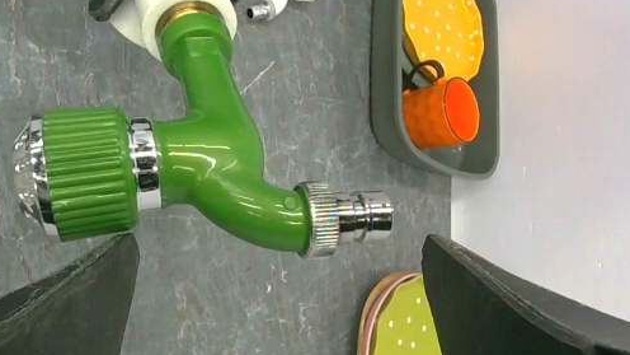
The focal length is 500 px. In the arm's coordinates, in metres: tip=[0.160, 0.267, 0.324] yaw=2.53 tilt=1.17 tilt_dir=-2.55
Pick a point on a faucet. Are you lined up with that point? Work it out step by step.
Faucet: at (94, 167)
Going straight down, the gripper lands at: (275, 247)
Gap right in the picture ≈ -0.050 m
Gap up in the picture ≈ 0.021 m
Picture right, in the arm's axes = (cos(yaw), sin(yaw)) = (cos(2.53), sin(2.53)) = (-0.819, 0.574)
Picture up, in the arm's axes = (-sin(yaw), cos(yaw)) = (-0.574, -0.819)
Move = gap right × picture right + gap up × picture up = -0.050 × (-0.819, 0.574) + 0.021 × (-0.574, -0.819) = (0.029, -0.046) m
Goal = tip + move = (0.160, 0.267) + (0.029, -0.046) = (0.189, 0.221) m
Length of the move = √(0.029² + (-0.046)²) = 0.054 m
Lined up (within 0.02 m)? 0.054 ≥ 0.02, so no
